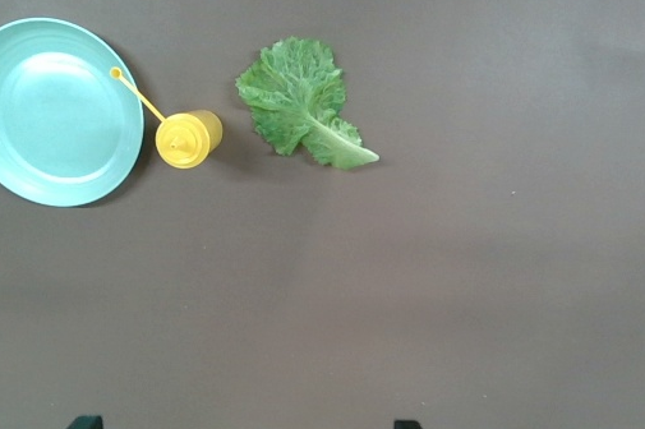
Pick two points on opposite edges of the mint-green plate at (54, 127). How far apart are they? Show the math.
Actual size ≈ 19.9 cm
Edge pixels: (20, 21), (81, 204)
Size in pixels = √((81 − 20)² + (204 − 21)²) = 193 px
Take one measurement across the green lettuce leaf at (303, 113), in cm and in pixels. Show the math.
Actual size ≈ 14.1 cm
Edge pixels: (274, 44), (325, 164)
Size in pixels = √((325 − 274)² + (164 − 44)²) = 130 px
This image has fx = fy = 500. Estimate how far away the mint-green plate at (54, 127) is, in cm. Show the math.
Distance = focal length × actual size / size in pixels = 500 × 19.9 / 193 = 51.6 cm
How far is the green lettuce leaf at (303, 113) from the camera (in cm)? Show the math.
Distance = focal length × actual size / size in pixels = 500 × 14.1 / 130 = 54.2 cm
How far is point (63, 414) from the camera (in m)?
0.672
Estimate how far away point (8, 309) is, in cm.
62.7
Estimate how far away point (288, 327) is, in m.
0.641
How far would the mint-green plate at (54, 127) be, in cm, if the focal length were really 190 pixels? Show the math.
Distance = focal length × actual size / size in pixels = 190 × 19.9 / 193 = 19.6 cm
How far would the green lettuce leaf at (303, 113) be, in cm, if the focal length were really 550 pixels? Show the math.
Distance = focal length × actual size / size in pixels = 550 × 14.1 / 130 = 59.7 cm
